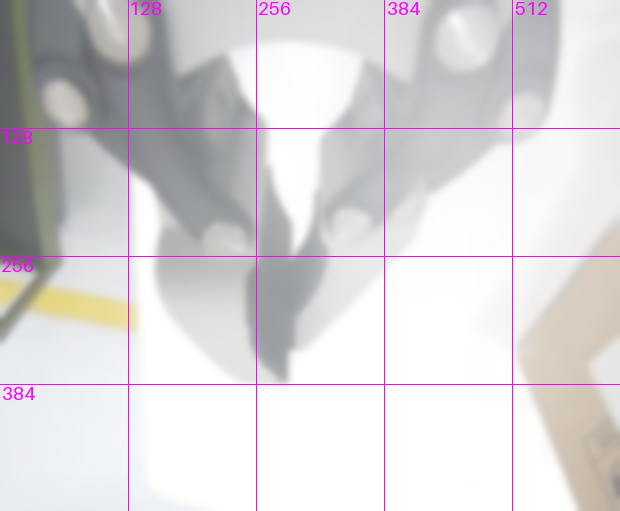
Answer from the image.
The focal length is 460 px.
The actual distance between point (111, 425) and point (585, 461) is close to 148.9 centimetres.
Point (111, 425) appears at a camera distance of 142.5 centimetres.
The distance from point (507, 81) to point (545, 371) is 29.9 centimetres.
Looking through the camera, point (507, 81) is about 7.3 centimetres away.
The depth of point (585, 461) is 25.9 centimetres.
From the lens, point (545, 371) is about 31.8 centimetres away.
